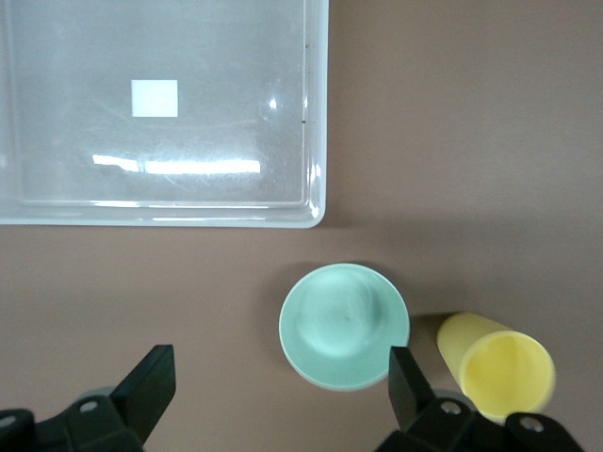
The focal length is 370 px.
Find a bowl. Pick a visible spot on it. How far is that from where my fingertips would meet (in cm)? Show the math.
Where the fingertips would meet: at (281, 368), depth ≈ 16.4 cm
Bowl: at (345, 325), depth ≈ 38.1 cm
Ahead = object depth - fingertip depth = 38.1 - 16.4 = 21.7 cm
Right of the fingertips ≈ 5.3 cm
Down from the fingertips ≈ 3.7 cm
Straight-line distance = sqrt(ahead^2 + right^2 + down^2) = sqrt(21.7^2 + 5.3^2 + 3.7^2) = 22.6 cm
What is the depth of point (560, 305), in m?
0.38
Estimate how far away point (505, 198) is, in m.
0.37
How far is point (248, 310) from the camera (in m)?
0.38
